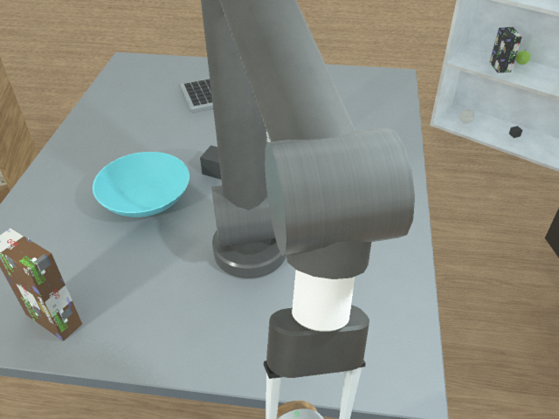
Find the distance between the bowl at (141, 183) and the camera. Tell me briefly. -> Around 45.2 inches.
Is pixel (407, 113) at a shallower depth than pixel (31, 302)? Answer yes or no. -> No.
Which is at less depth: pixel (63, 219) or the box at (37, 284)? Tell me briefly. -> Going with the box at (37, 284).
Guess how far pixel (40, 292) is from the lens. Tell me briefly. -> Looks like 31.0 inches.
